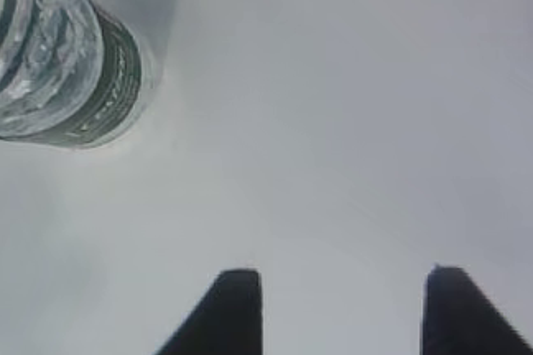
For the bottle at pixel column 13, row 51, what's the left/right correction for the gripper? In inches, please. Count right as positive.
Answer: -3.8
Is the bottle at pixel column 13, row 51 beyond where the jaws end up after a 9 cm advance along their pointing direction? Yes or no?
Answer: Yes
